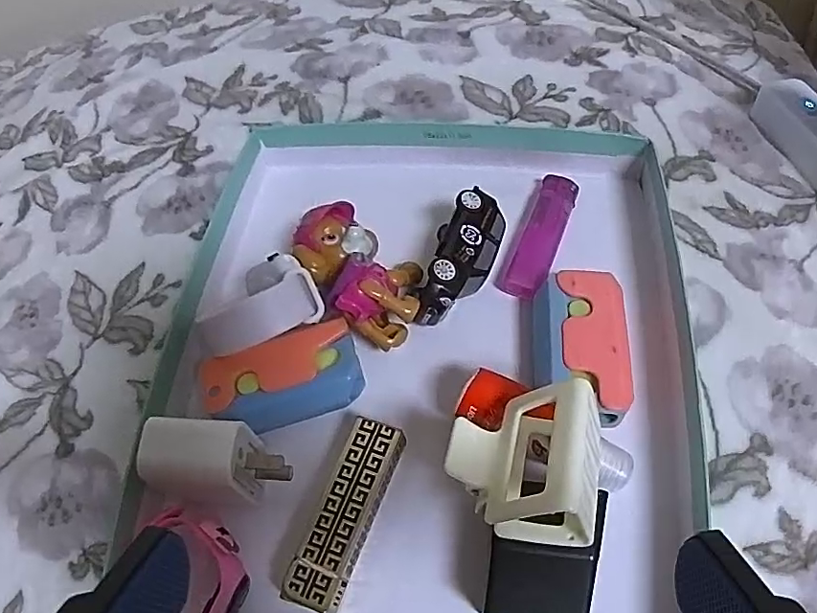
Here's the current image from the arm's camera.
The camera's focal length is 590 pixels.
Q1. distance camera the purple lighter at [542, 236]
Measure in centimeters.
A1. About 28.5 centimeters from the camera.

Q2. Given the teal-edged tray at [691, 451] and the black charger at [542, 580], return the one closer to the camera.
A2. The black charger is nearer the lens.

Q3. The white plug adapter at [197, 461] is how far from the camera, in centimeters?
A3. 20.5 centimeters.

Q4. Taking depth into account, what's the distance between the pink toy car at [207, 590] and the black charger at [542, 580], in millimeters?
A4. approx 128 millimeters

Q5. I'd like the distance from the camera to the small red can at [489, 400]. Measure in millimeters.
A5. Depth: 226 millimeters.

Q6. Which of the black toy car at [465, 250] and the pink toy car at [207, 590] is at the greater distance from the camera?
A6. the black toy car

